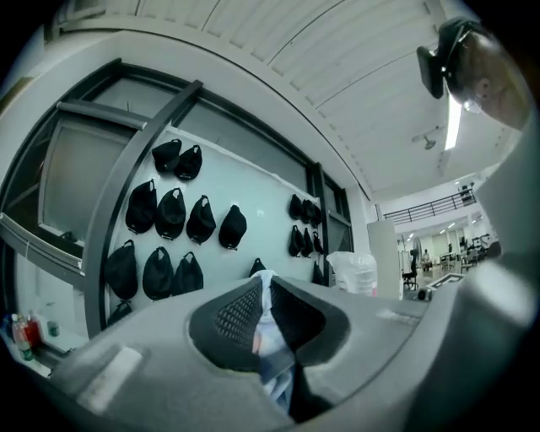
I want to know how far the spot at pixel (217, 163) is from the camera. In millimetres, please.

826 mm

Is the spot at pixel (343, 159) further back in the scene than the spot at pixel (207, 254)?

Yes

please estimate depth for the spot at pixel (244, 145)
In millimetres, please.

1117 mm

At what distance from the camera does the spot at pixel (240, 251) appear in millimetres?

779 mm

